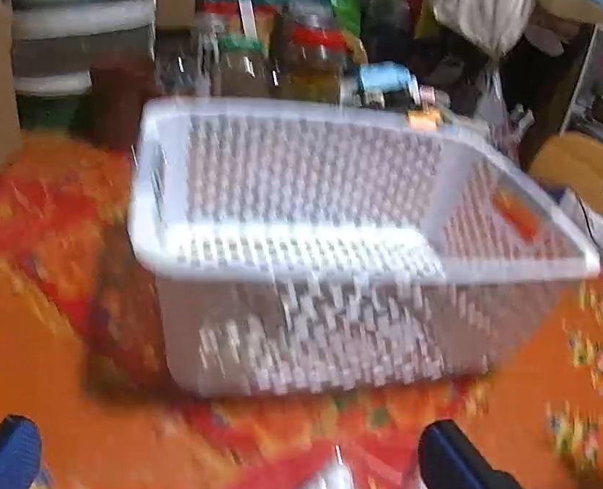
[request] is the spot at pixel [397, 357] behind the spot at pixel [337, 286] depth-wise
Reply YES or NO.
[reply] YES
[request] Depth of the spot at pixel [497, 67] from the viewer?
[reply] 1.070m
[request] Estimate the true distance between the white perforated basket located at [213, 267] and the spot at pixel [437, 463]. Answer "n/a" if you can't see it.
[reply] 0.145m
